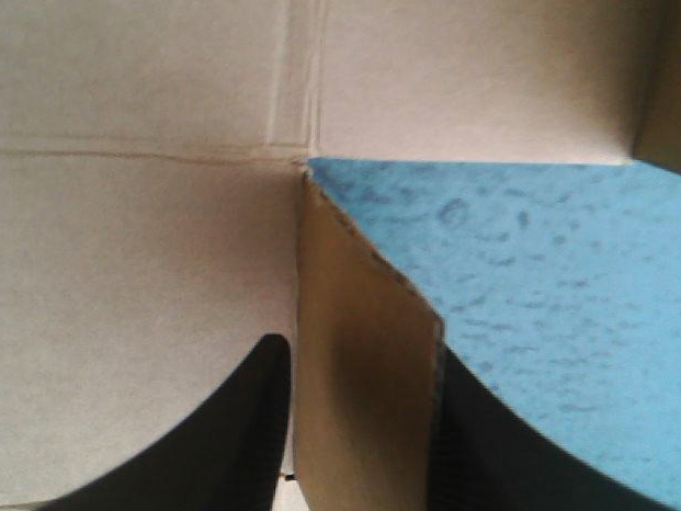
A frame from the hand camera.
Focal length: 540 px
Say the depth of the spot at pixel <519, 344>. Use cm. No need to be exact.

Roughly 19 centimetres.

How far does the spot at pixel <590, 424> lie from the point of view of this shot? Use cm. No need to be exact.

Roughly 21 centimetres.

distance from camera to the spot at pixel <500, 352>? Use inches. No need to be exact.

Roughly 8 inches.

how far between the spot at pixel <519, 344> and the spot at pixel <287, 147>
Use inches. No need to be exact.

Roughly 4 inches.

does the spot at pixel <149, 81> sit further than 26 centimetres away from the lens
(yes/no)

No.

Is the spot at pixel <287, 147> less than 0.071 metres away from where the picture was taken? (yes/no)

No.

